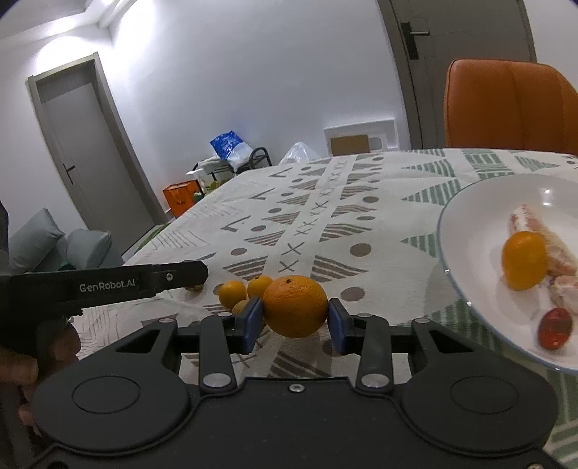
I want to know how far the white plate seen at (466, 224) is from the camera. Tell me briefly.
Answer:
The depth of the white plate seen at (466, 224) is 180 millimetres.
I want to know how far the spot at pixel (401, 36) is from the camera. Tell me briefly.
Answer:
The depth of the spot at pixel (401, 36) is 1073 millimetres.
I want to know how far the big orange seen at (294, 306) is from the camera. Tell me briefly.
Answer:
The depth of the big orange seen at (294, 306) is 126 millimetres.
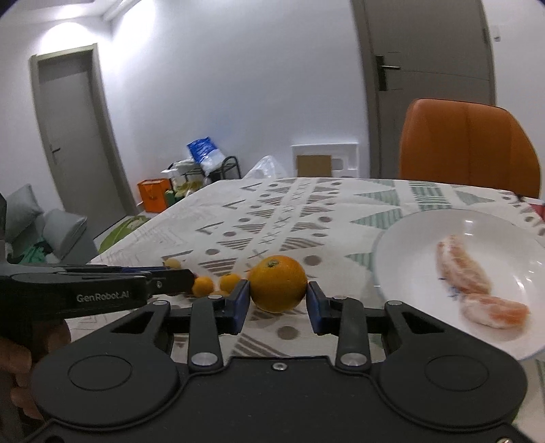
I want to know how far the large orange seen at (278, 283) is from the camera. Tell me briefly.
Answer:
The depth of the large orange seen at (278, 283) is 127 millimetres.
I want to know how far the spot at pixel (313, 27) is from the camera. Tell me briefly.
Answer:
The depth of the spot at pixel (313, 27) is 1234 millimetres.
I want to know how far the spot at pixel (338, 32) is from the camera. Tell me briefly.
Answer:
The depth of the spot at pixel (338, 32) is 1204 millimetres.
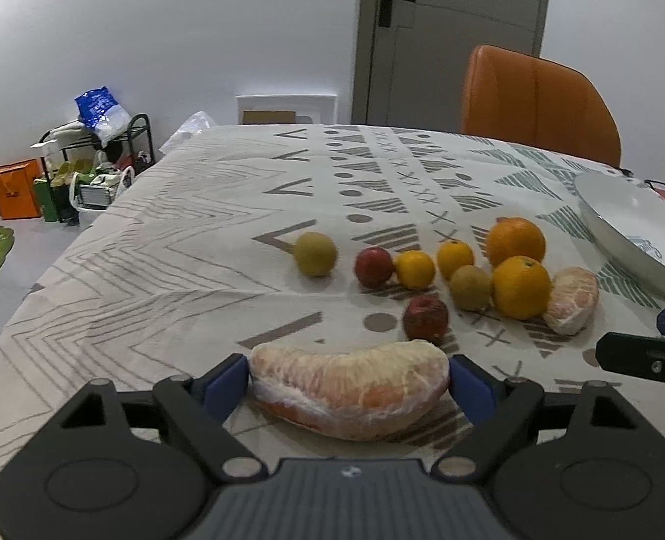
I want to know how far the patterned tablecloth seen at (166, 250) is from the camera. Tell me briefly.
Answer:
The depth of the patterned tablecloth seen at (166, 250) is 232 millimetres.
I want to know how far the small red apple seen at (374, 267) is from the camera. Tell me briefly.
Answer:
The depth of the small red apple seen at (374, 267) is 207 millimetres.
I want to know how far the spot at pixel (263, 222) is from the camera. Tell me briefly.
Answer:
The depth of the spot at pixel (263, 222) is 259 millimetres.
